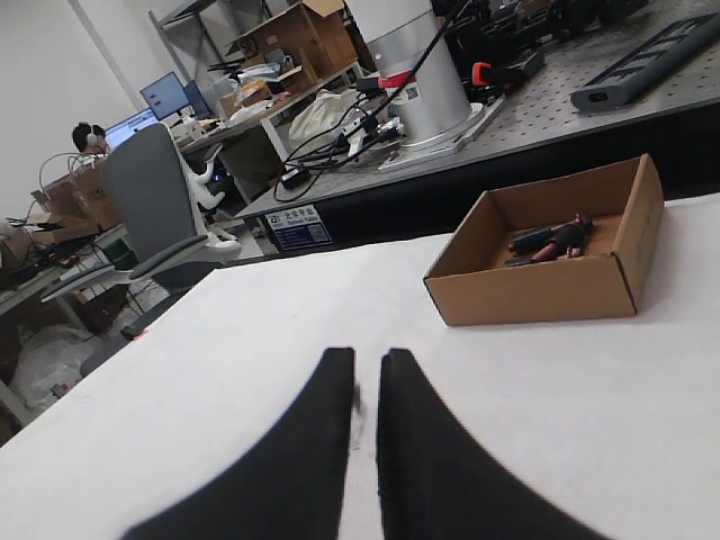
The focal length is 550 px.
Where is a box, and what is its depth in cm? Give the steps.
Pixel: (540, 293)
Edge pixels: (425, 286), (658, 230)
Size in pixels = sqrt((658 - 425)^2 + (286 - 230)^2) = 240 px
Real size ≈ 18.4 cm
Depth = focal length * real size / size in pixels = 550 * 18.4 / 240 = 42.2 cm
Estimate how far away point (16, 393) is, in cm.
165.0
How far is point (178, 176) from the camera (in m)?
1.416
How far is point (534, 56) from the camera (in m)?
0.781
